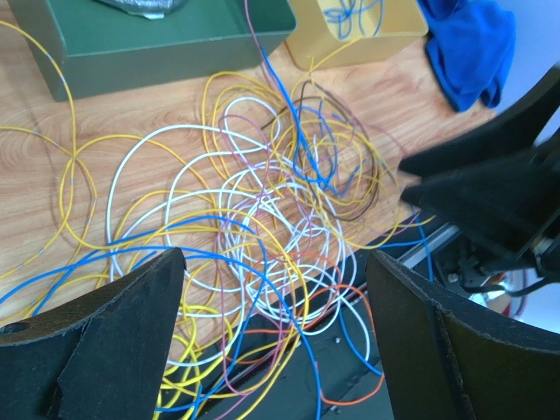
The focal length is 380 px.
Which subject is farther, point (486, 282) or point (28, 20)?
point (486, 282)

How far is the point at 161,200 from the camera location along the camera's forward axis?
28.2cm

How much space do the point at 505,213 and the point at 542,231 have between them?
0.022 metres

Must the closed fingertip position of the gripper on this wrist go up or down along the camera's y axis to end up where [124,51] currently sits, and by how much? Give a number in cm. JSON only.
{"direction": "up", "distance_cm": 11.9}

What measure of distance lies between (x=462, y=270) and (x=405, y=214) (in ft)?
0.342

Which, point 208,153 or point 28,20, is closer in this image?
point 28,20

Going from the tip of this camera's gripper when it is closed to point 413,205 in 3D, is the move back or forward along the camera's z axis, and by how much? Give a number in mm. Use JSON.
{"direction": "forward", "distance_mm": 102}

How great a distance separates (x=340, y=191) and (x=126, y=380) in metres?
0.317

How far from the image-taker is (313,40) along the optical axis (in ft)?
1.204

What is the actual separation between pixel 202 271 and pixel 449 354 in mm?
227

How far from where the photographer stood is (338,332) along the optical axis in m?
0.340

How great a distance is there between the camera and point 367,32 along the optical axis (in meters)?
0.488

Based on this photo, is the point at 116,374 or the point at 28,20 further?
the point at 28,20

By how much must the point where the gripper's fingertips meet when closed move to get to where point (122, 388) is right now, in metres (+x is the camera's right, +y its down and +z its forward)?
(-0.036, 0.022, -0.060)

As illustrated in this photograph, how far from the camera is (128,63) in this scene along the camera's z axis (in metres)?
0.250

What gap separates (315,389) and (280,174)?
188mm

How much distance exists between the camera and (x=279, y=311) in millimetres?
309

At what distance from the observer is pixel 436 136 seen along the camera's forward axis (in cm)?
52.2

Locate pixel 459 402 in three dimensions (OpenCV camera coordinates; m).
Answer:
(0.035, 0.038, 0.074)

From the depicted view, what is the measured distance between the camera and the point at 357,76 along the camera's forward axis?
17.90 inches

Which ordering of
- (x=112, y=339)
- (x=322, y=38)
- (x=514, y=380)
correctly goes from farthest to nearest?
(x=322, y=38)
(x=112, y=339)
(x=514, y=380)

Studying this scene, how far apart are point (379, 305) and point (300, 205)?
0.222 metres

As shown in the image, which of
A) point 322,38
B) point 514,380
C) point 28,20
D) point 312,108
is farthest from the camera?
point 312,108

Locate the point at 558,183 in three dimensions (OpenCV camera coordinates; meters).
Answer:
(0.153, -0.015, 0.208)

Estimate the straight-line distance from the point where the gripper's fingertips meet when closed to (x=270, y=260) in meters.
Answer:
0.170

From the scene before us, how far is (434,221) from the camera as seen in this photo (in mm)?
465

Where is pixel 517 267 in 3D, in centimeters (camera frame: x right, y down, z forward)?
(28.2, 6.8, 44.8)
